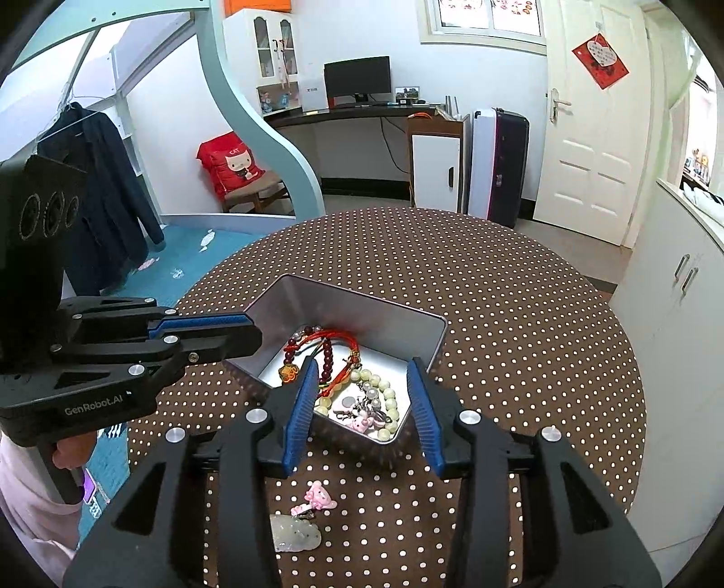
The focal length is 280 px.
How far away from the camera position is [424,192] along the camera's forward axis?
4.901 feet

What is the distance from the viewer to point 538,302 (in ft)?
0.853

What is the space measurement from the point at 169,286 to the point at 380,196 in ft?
5.993

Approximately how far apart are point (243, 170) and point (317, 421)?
1835 millimetres

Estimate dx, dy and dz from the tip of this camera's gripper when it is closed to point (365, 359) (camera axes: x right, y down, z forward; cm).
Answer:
(0.3, 1.8, 10.6)

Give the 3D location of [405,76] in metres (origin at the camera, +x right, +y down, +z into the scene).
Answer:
(0.306, -1.533, 1.498)

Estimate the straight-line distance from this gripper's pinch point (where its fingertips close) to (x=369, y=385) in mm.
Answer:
88

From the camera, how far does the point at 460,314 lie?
0.263 metres

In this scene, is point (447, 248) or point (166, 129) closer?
point (447, 248)

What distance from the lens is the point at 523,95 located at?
1.259 meters

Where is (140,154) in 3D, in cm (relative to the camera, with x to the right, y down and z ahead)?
(-121.6, -77.8, 103.2)

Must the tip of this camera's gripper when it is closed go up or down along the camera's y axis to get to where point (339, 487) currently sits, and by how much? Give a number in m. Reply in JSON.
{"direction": "down", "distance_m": 0.094}

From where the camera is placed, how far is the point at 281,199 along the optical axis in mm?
1833

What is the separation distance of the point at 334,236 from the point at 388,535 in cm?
36.5

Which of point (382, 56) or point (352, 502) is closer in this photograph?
point (352, 502)

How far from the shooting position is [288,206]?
74.87 inches

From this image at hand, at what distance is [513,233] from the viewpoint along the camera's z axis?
361mm

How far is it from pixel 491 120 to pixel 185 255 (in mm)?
1609

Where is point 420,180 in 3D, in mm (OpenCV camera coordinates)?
(329, -645, 1452)

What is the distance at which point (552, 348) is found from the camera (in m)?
0.215

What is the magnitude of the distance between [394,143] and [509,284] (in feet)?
6.578

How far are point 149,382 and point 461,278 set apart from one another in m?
0.299

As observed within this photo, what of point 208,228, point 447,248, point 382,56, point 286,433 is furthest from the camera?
point 382,56

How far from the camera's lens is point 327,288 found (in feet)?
0.705

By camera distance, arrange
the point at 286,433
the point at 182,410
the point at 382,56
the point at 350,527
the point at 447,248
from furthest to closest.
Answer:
the point at 382,56 → the point at 447,248 → the point at 182,410 → the point at 350,527 → the point at 286,433

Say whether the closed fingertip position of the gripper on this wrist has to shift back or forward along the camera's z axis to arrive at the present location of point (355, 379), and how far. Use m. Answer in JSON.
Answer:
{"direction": "forward", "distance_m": 0.087}
